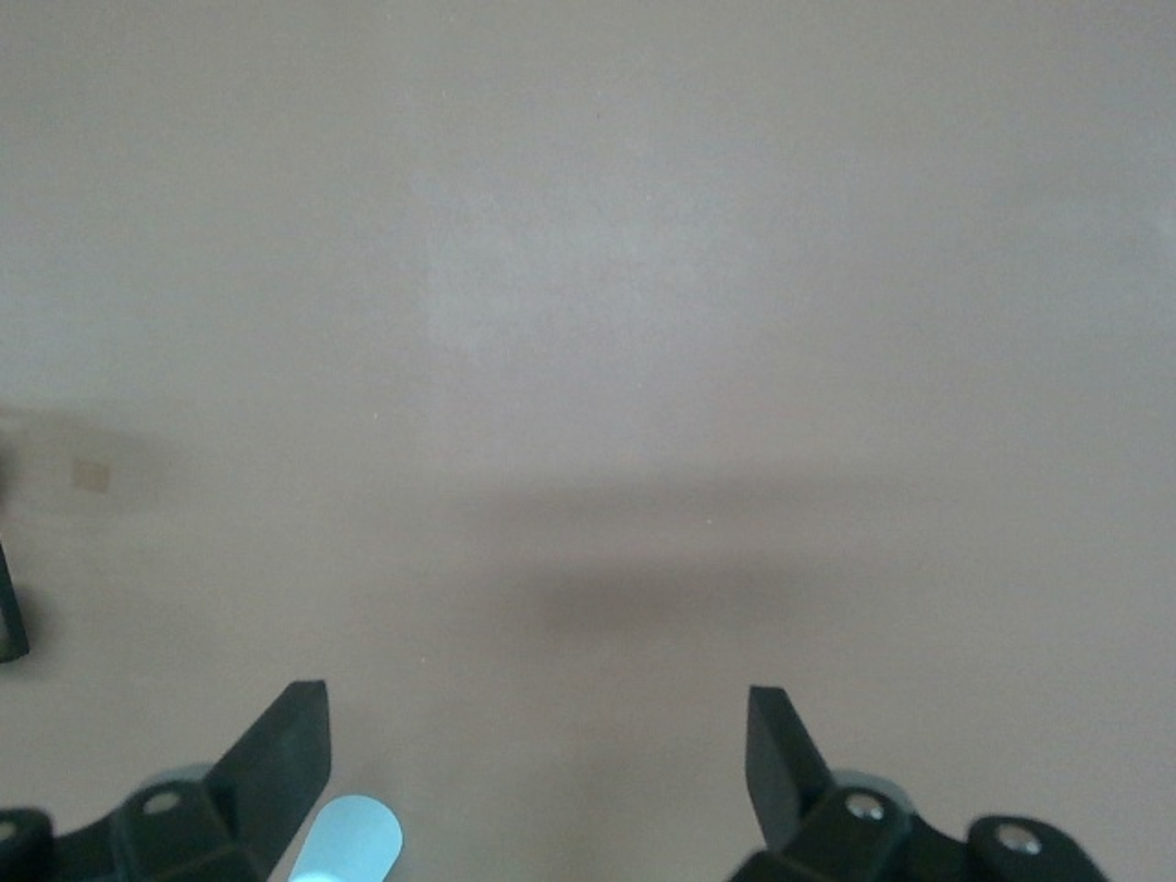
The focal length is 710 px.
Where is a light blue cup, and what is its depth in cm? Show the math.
Pixel: (353, 844)
Opposite edges: (307, 838), (401, 838)
Size in pixels = 401 - 307 = 94 px
Actual size: about 7.4 cm
Depth = focal length * actual size / size in pixels = 710 * 7.4 / 94 = 55.9 cm
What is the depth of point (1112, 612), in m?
0.555
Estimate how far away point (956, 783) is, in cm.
57.5
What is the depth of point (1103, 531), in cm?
54.8
